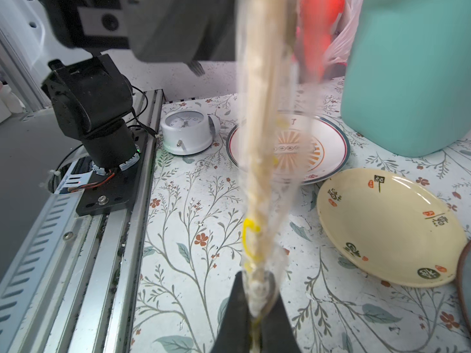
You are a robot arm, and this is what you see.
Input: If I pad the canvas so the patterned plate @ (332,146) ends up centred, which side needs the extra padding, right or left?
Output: right
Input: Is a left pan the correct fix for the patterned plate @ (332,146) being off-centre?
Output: no
